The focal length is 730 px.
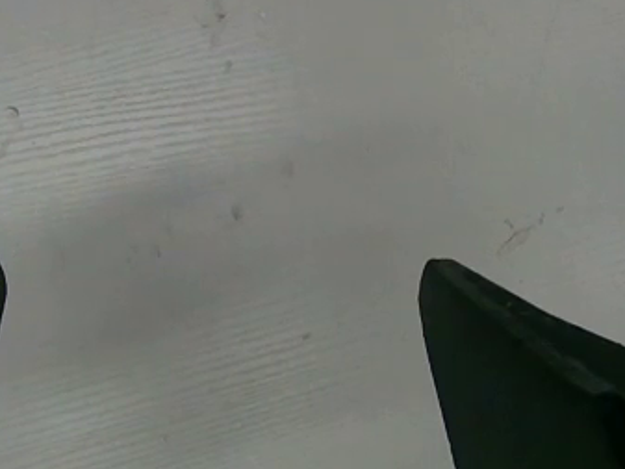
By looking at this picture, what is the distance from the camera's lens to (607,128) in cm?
34.9

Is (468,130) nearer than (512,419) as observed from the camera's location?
No

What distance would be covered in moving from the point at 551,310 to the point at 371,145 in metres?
0.115

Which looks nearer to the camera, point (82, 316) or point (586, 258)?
point (82, 316)

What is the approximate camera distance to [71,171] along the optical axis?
295 mm

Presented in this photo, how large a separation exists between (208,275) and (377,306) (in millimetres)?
77

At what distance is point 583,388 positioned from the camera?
0.087 m

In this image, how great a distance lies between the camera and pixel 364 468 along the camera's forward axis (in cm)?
33.5

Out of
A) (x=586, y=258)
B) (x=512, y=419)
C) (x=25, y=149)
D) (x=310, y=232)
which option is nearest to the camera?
(x=512, y=419)

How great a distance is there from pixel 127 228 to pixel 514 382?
22.4cm

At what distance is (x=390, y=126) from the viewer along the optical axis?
325mm

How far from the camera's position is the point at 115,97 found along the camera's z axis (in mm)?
297

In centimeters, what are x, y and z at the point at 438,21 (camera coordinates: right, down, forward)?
(5.6, -9.6, 32.6)

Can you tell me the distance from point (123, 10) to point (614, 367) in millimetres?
257

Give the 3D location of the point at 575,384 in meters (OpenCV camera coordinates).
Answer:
(0.030, 0.017, 0.088)

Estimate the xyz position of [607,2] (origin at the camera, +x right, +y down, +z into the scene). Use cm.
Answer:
(13.6, -10.8, 34.4)

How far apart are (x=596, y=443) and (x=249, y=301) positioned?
0.786ft

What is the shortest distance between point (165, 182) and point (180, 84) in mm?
42

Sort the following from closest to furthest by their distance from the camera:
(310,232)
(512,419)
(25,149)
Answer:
(512,419)
(25,149)
(310,232)

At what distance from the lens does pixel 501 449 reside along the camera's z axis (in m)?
0.112

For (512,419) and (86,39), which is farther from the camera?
(86,39)

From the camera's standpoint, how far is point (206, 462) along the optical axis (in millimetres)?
319

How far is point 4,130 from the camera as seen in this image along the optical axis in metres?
0.287
